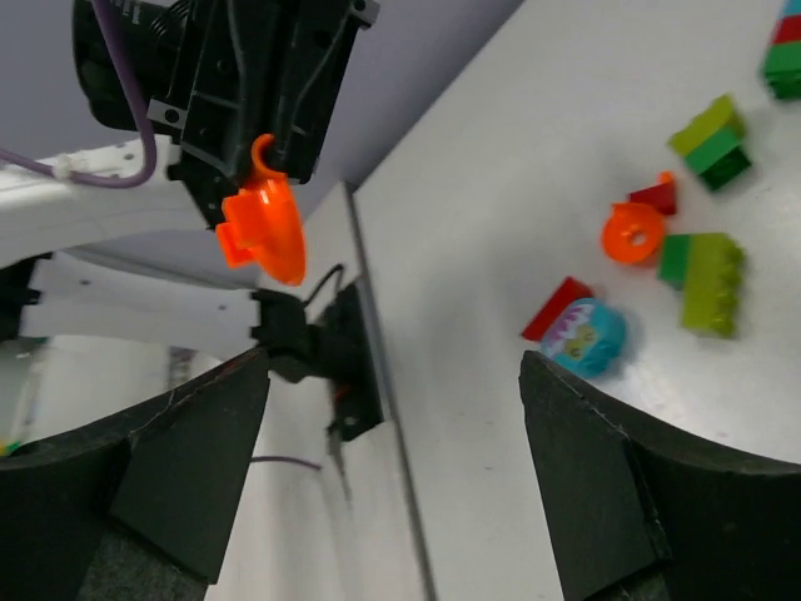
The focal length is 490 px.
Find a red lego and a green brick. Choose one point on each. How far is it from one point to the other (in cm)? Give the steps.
Red lego: pixel (571, 291), depth ≈ 38.1 cm
Green brick: pixel (673, 259), depth ≈ 32.7 cm
Offset across the image ≈ 5.5 cm
Depth offset = 38.1 − 32.7 = 5.4 cm
Total distance = √(offset across the image² + depth offset²) = √(5.5² + 5.4²) = 7.7 cm
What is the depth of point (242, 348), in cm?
50.2
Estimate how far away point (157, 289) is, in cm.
46.5
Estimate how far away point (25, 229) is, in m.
0.34
